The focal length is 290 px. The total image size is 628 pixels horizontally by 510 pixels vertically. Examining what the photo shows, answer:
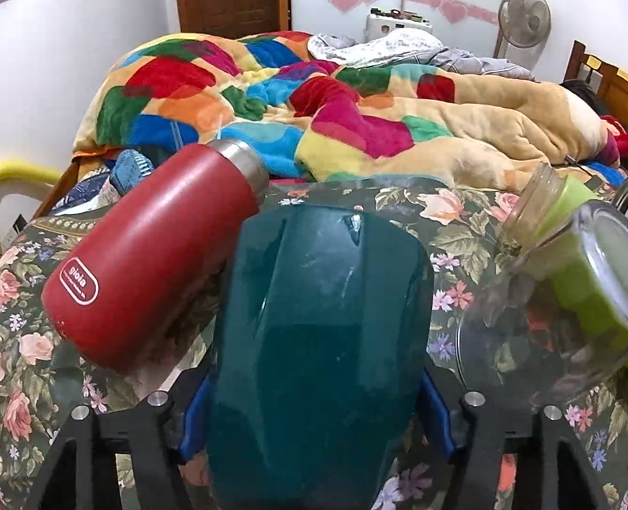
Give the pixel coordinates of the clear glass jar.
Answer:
[566,312]

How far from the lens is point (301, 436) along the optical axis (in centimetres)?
6.1

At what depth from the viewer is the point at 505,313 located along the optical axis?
0.125 metres

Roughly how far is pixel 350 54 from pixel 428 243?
730 mm

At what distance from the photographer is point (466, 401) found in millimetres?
68

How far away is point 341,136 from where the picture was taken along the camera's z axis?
343mm

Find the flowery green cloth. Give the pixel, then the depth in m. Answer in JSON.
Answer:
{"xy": [448, 227], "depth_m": 0.159}

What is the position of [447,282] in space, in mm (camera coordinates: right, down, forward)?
(68, 14, 137)

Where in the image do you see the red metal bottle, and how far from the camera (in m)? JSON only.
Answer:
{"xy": [156, 255], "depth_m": 0.101}

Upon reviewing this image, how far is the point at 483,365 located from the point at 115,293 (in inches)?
6.15

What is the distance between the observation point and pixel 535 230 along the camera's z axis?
0.115 meters

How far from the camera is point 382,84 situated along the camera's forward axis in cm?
50.0

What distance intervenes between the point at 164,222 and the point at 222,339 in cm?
6.0

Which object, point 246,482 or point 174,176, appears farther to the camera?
point 174,176

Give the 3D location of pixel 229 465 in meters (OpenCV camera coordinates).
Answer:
(-0.024, 0.058, 0.062)

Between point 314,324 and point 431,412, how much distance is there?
0.049 m

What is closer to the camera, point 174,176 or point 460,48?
point 174,176

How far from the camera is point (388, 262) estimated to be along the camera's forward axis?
2.90 inches

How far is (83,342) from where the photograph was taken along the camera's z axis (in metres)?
0.076

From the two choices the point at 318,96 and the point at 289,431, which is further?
the point at 318,96
